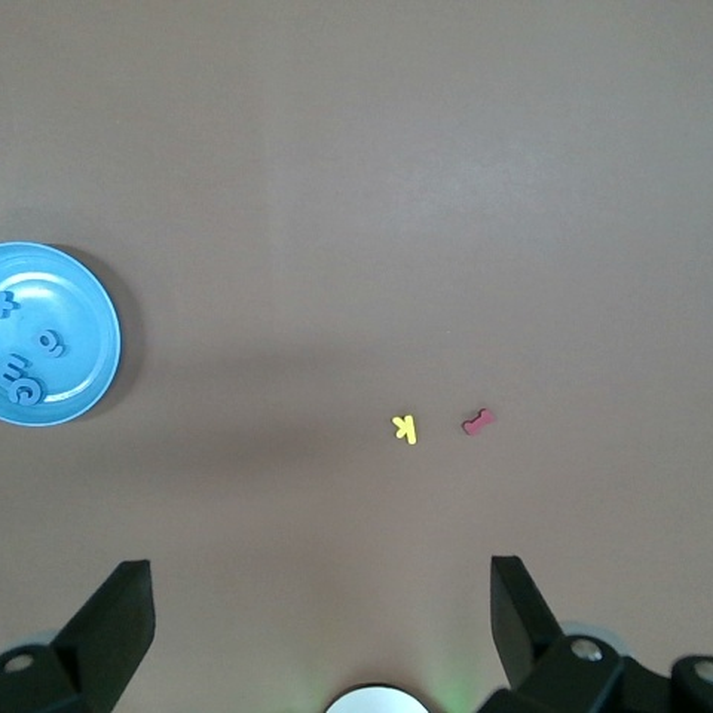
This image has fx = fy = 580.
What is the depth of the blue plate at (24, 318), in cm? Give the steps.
Actual size ≈ 19.8 cm
Edges: (27, 242), (27, 425)
Size in pixels = 425 - 242 = 183 px
Depth = focal length * actual size / size in pixels = 580 * 19.8 / 183 = 62.8 cm
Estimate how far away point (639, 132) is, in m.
0.591
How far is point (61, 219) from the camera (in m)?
0.611
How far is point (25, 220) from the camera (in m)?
0.612
